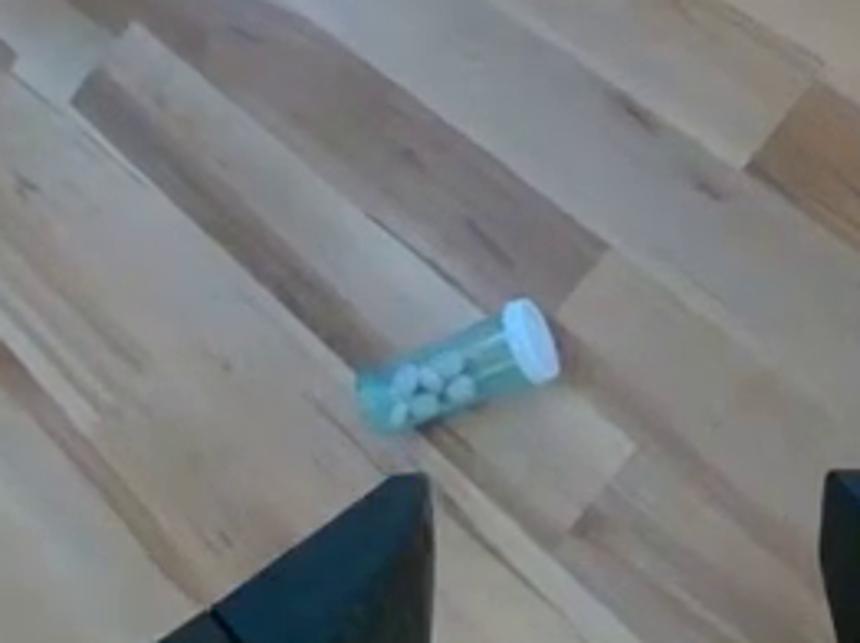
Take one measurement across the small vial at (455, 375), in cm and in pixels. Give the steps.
True size ≈ 6.7 cm
Edge pixels: (365, 418), (550, 331)
Size in the image = √((550 − 365)² + (418 − 331)²) = 204 px
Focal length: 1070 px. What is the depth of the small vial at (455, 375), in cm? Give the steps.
Distance from the camera = focal length × true size ÷ size in the image = 1070 × 6.7 ÷ 204 = 35.1 cm
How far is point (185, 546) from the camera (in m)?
0.370
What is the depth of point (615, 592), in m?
0.320
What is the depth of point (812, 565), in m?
0.305
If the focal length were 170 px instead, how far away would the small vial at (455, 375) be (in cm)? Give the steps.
Distance from the camera = focal length × true size ÷ size in the image = 170 × 6.7 ÷ 204 = 5.6 cm
